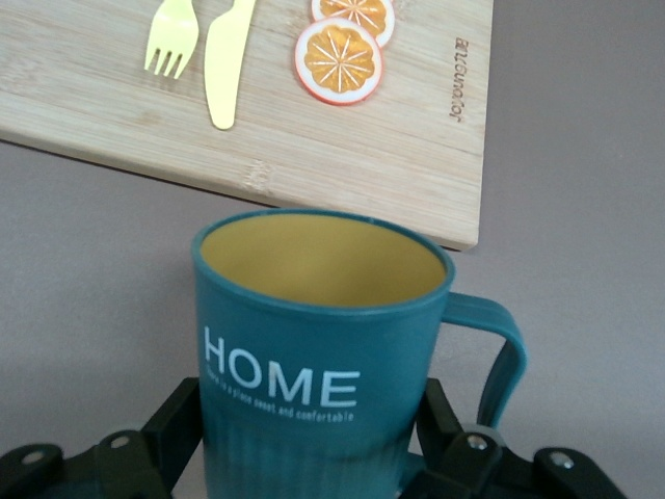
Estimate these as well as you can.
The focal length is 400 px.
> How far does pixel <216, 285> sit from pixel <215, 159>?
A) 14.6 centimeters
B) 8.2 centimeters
A) 14.6 centimeters
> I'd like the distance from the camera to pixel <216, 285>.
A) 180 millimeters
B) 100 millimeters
B) 100 millimeters
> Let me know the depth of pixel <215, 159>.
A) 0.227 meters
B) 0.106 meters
A) 0.227 meters
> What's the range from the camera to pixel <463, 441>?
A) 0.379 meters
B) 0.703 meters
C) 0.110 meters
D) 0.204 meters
C) 0.110 meters
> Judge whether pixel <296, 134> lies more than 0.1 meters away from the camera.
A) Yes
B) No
A) Yes
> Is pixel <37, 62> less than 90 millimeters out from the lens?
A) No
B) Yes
A) No
